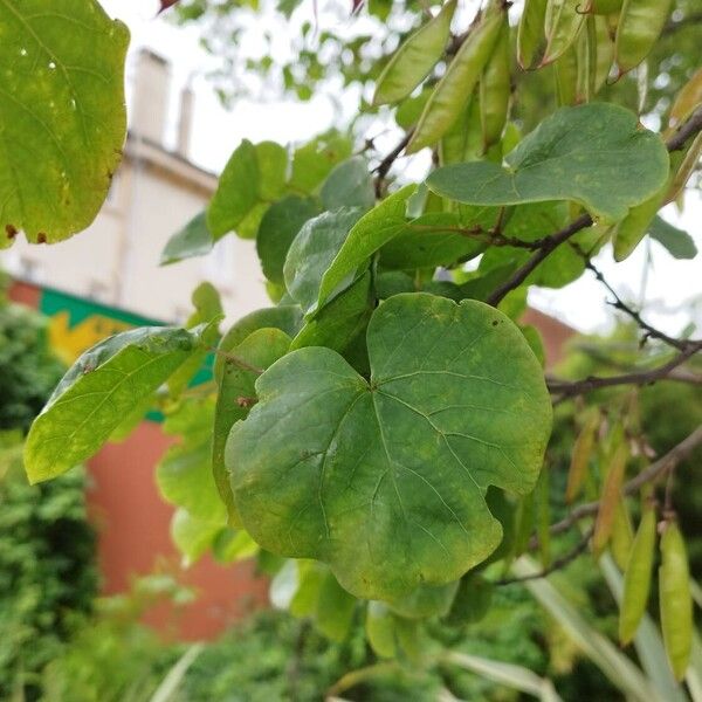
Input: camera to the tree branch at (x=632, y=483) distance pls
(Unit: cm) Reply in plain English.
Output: The distance between the lens and the tree branch at (x=632, y=483) is 60.9 centimetres.
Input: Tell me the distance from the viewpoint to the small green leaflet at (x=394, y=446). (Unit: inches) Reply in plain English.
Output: Measured from the camera, the small green leaflet at (x=394, y=446) is 15.6 inches away.
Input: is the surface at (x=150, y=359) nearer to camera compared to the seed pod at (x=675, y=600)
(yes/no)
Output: yes
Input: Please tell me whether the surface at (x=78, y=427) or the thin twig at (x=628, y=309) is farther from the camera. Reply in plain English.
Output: Given the surface at (x=78, y=427) and the thin twig at (x=628, y=309), the farther one from the lens is the thin twig at (x=628, y=309).
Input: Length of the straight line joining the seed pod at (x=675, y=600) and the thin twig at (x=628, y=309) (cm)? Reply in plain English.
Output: The real-world distance between the seed pod at (x=675, y=600) and the thin twig at (x=628, y=309) is approximately 13.6 centimetres.
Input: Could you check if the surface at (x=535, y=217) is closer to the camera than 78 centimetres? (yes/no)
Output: yes
